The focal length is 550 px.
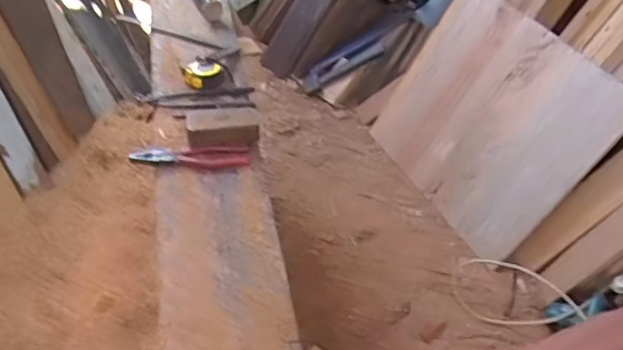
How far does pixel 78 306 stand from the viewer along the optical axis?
1139 mm

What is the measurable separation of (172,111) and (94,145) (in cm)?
61.1

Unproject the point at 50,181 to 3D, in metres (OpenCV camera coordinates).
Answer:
(-0.642, 0.015, 1.357)

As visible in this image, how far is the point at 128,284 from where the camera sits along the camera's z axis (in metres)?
1.136

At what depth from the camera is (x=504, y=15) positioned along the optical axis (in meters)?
1.587

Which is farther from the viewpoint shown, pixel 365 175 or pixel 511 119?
pixel 365 175

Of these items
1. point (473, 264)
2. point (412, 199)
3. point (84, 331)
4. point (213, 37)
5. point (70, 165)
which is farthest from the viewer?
point (412, 199)

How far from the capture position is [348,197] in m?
1.771

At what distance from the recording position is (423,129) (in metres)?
1.753

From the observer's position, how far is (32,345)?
41.42 inches

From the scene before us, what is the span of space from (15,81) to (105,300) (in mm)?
564

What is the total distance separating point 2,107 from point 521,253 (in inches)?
55.35

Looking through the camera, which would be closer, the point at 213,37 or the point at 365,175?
the point at 213,37

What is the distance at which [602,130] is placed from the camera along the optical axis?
4.851 ft

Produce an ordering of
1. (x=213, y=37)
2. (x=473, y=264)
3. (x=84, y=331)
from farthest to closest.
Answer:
(x=473, y=264) → (x=213, y=37) → (x=84, y=331)

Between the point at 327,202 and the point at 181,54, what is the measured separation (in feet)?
2.459

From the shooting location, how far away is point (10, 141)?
1251 mm

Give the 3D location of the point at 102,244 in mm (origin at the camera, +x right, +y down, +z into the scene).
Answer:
(-485, 161, 1281)

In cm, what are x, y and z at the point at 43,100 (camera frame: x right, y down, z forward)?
(-65.8, -18.3, 135.8)

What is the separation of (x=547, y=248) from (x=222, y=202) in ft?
3.540

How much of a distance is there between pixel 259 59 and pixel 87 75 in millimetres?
607

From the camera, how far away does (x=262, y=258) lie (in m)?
0.791

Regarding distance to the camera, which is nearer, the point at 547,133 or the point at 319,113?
the point at 547,133
